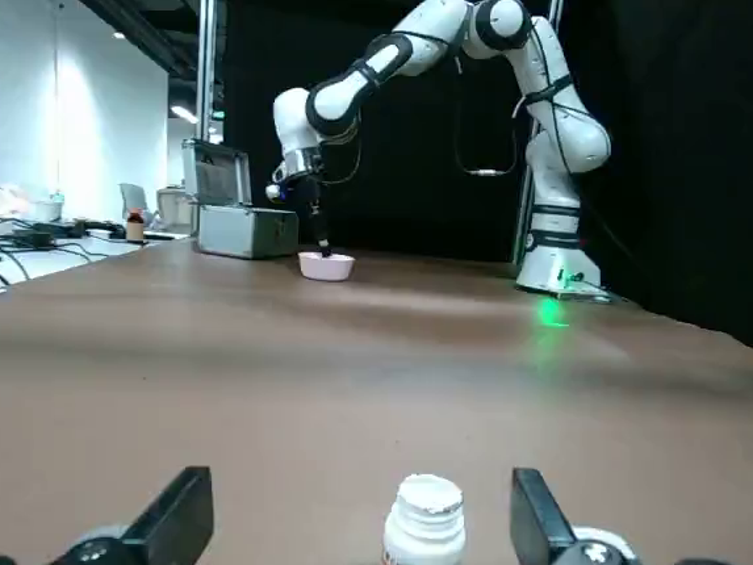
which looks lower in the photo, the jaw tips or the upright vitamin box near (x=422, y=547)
the upright vitamin box near (x=422, y=547)

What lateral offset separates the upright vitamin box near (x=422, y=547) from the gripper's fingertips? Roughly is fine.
2 cm to the right

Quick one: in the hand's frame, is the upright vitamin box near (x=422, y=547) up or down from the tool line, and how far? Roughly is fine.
5 cm down

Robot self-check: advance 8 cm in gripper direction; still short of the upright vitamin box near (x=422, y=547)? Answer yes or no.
no

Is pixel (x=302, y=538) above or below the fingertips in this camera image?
below

